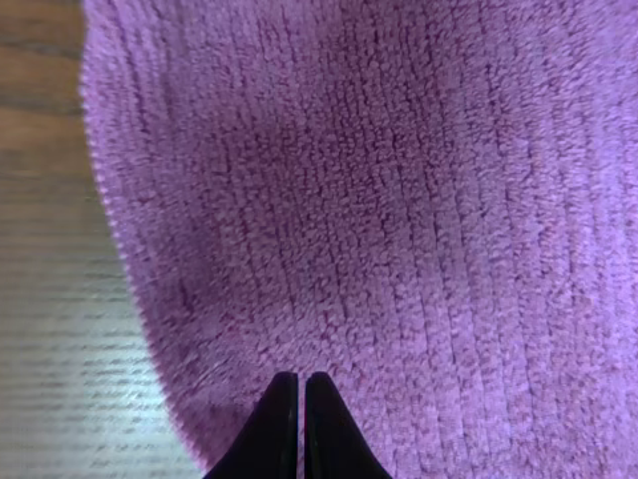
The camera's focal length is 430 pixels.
(1) How far off is the spot at pixel column 72, row 120 from whoever took this picture?
A: 58 mm
B: 111 mm
Solution: B: 111 mm
(2) How far off is the spot at pixel column 204, row 140 from whoever took this picture?
A: 46 mm
B: 72 mm
C: 29 mm
D: 114 mm
Solution: D: 114 mm
(3) How far off is the spot at pixel column 399, row 394 from whoever took this picture?
A: 80 mm
B: 51 mm
C: 126 mm
Solution: C: 126 mm
